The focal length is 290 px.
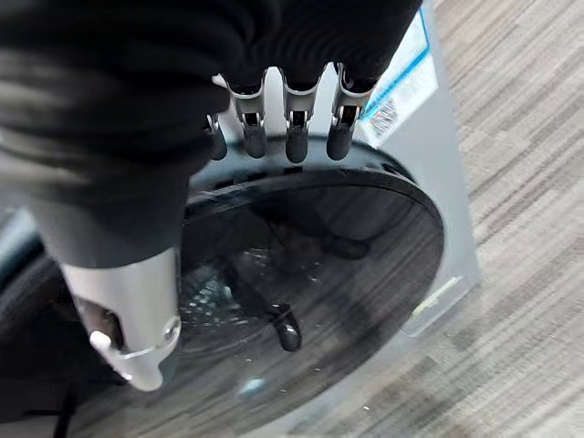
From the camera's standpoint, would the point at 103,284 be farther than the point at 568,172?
No

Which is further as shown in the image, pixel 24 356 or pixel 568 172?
pixel 568 172

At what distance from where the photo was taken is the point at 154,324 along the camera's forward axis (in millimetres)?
79

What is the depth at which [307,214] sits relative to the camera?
0.194 metres

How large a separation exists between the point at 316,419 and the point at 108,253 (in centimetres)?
70.0

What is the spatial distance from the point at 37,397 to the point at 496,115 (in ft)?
2.947

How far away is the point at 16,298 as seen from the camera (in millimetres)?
161

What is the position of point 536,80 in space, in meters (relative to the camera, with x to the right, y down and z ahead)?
(0.579, -0.339, 0.640)

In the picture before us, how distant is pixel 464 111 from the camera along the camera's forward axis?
2.291 ft

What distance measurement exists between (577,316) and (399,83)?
0.539 m

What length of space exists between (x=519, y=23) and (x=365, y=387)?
37.82 inches

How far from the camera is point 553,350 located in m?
0.470

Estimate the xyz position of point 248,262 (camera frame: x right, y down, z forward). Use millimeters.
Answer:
(-20, 20, 192)

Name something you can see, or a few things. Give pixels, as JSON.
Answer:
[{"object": "round dark glass door", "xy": [318, 265]}]

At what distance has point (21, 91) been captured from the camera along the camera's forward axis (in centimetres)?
4.5

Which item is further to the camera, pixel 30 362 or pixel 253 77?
pixel 30 362

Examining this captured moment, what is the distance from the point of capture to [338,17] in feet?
0.202

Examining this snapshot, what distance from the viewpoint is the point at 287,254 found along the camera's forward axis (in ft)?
0.665
